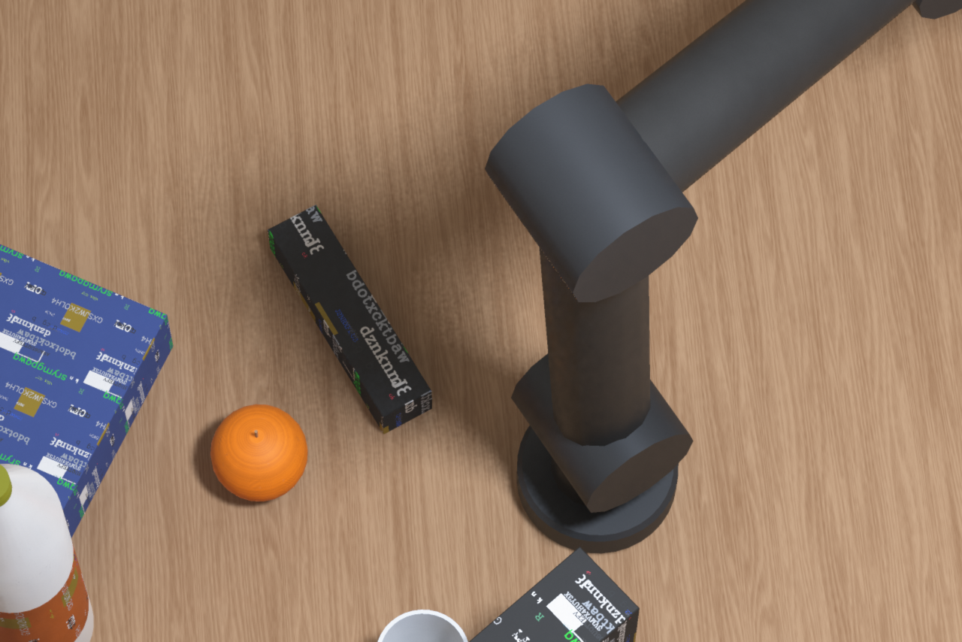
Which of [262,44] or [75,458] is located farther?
[262,44]

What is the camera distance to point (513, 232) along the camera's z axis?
2924mm

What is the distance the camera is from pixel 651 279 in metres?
2.907

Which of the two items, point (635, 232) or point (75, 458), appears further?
point (75, 458)

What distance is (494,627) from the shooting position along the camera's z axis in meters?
2.556

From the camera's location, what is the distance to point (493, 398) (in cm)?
286.5

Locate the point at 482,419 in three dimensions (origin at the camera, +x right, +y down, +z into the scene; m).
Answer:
(0.001, 0.079, 2.857)

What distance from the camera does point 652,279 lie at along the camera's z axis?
2907 millimetres

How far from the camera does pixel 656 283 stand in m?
2.905

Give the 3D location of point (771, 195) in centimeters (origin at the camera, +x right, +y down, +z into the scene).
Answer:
(24.0, -10.4, 293.8)

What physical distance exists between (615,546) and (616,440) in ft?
0.532

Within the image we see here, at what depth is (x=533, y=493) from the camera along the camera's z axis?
9.169 feet

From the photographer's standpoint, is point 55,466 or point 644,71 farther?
point 644,71

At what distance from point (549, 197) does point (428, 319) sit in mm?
620

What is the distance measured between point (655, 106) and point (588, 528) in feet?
1.775

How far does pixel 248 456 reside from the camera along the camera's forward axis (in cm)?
277.1

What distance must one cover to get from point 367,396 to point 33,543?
0.381m
